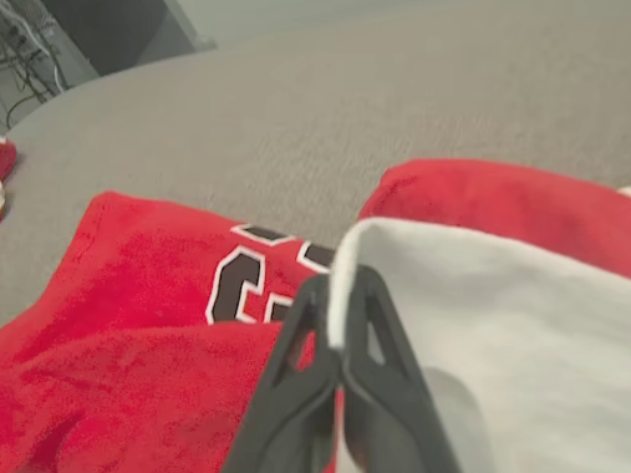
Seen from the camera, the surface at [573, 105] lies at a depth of 29 cm.
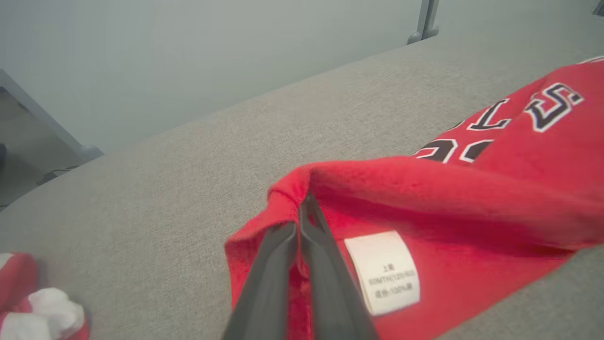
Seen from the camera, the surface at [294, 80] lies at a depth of 62 cm.
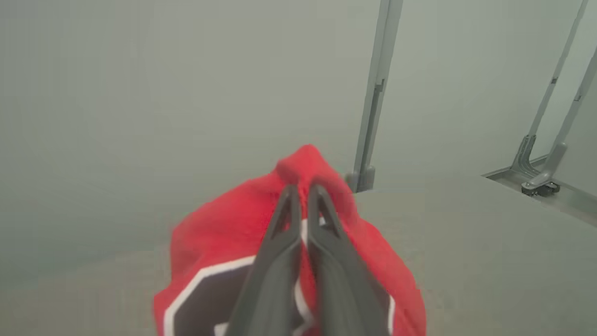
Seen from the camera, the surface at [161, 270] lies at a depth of 33 cm.
